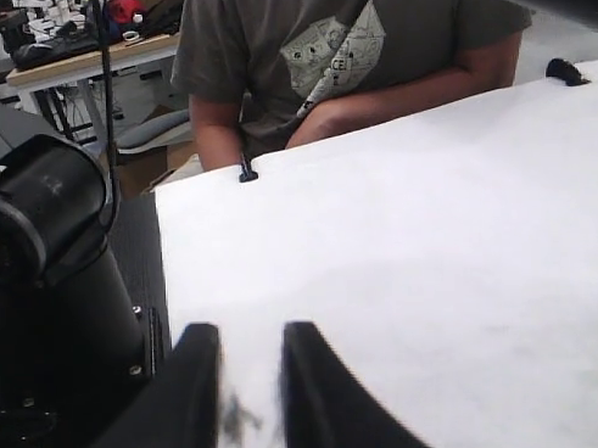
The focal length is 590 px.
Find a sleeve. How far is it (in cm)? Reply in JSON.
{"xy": [485, 20], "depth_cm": 72.0}
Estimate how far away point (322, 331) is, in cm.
41.9
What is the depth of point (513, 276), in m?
0.423
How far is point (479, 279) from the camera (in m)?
0.430
